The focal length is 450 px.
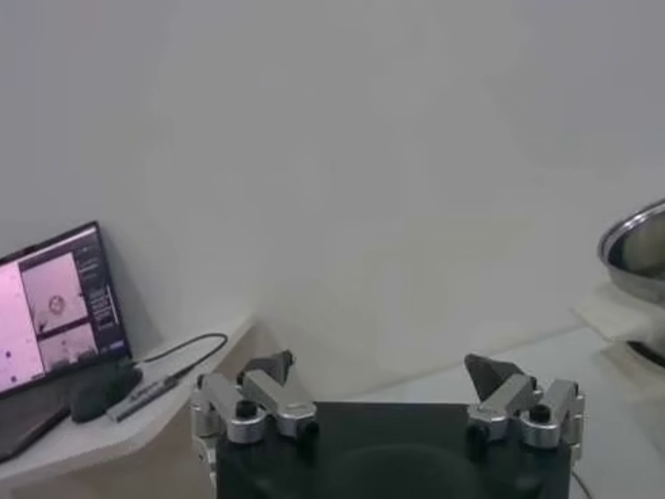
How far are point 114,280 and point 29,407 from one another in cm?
25.6

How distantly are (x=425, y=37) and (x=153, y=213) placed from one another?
56.7 cm

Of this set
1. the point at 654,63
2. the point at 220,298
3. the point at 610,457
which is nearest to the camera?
the point at 610,457

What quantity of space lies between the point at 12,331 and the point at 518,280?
93.9 cm

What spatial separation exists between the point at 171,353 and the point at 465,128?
603 mm

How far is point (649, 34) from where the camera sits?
620 mm

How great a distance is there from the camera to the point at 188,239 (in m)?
0.842

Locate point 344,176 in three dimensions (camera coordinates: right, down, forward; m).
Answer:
(0.022, -0.122, 0.757)

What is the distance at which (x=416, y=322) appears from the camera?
76.7 cm

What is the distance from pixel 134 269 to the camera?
87.7 cm

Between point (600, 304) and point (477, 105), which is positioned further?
point (477, 105)

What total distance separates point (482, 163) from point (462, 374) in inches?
13.57

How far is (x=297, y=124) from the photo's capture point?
76.2 centimetres

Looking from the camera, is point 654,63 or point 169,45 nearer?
point 654,63

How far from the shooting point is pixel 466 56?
2.241 ft

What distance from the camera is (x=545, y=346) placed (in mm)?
695

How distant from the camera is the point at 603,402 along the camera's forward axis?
0.522 m

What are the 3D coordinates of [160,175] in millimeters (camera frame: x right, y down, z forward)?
(-311, -134, 834)

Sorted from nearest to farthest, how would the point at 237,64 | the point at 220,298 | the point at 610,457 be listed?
the point at 610,457
the point at 237,64
the point at 220,298

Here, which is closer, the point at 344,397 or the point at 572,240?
the point at 572,240

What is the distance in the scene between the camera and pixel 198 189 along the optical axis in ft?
2.697

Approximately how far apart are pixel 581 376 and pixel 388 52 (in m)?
0.562

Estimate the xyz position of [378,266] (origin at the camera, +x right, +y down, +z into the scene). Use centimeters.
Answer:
(8.0, 2.9, 76.8)
